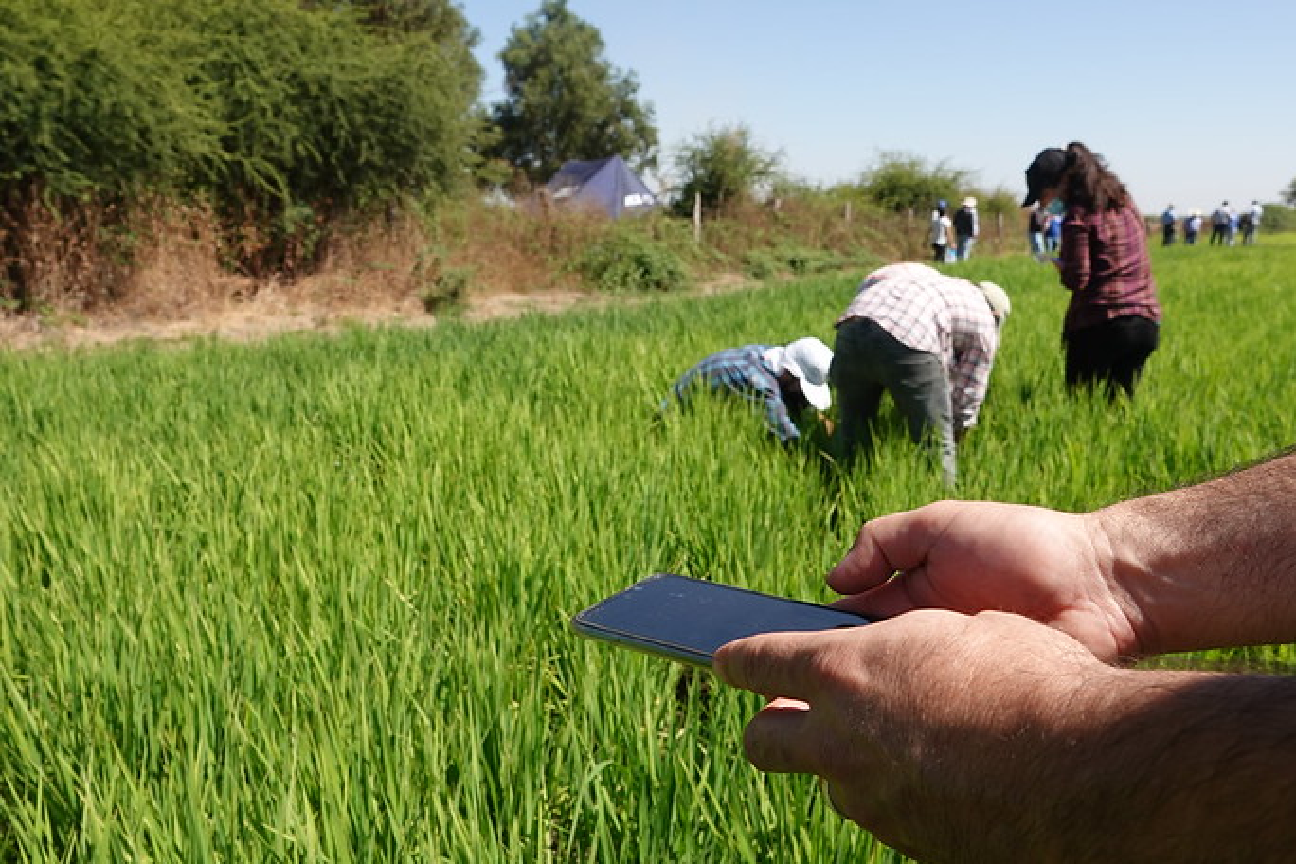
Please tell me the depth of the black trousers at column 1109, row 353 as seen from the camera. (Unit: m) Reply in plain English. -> It's roughly 4.70 m from the lens.
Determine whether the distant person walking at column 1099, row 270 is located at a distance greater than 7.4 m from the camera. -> nope
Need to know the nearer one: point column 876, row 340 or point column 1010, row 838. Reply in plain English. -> Point column 1010, row 838 sits closer.
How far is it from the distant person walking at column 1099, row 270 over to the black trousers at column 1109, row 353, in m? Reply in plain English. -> roughly 0.32 m
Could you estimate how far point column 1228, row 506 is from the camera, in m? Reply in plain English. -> Depth: 1.69 m.
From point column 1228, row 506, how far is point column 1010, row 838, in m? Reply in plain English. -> ~0.69 m
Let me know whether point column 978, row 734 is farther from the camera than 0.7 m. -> yep
